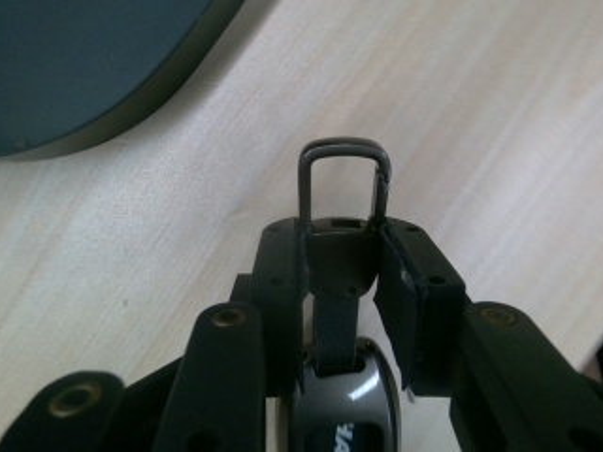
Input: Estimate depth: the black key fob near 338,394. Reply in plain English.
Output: It's roughly 11.3 centimeters from the lens.
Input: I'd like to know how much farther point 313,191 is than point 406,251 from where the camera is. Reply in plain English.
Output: I'd say 5.7 centimeters.
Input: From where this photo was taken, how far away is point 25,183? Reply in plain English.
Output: Approximately 13.1 centimeters.
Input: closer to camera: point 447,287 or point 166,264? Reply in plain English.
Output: Point 447,287, I think.
